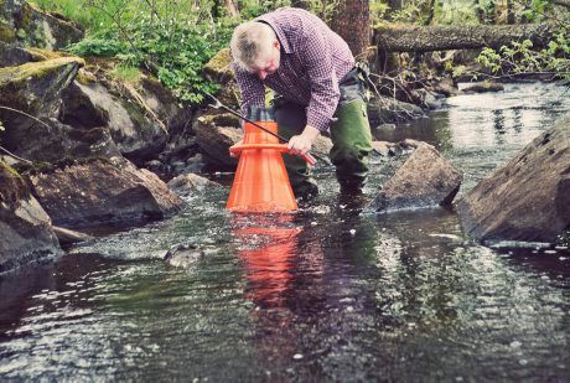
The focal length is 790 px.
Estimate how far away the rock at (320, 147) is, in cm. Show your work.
Edge pixels: (321, 135), (321, 161)
Physical size ≈ 30.5 cm
Size in the image = 161 − 135 = 26 px
Depth = focal length × physical size / size in the image = 790 × 30.5 / 26 = 926.7 cm
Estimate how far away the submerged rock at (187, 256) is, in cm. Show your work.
Edge pixels: (170, 265), (199, 247)
Physical size ≈ 20.2 cm
Size in the image = √((199 − 170)² + (265 − 247)²) = 34 px
Depth = focal length × physical size / size in the image = 790 × 20.2 / 34 = 469.4 cm
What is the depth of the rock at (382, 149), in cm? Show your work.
Edge pixels: (372, 148), (394, 148)
Physical size ≈ 26.3 cm
Size in the image = 394 − 372 = 22 px
Depth = focal length × physical size / size in the image = 790 × 26.3 / 22 = 944.4 cm
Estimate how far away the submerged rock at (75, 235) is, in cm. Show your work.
Edge pixels: (52, 227), (93, 238)
Physical size ≈ 29.4 cm
Size in the image = √((93 − 52)² + (238 − 227)²) = 42 px
Depth = focal length × physical size / size in the image = 790 × 29.4 / 42 = 553.0 cm
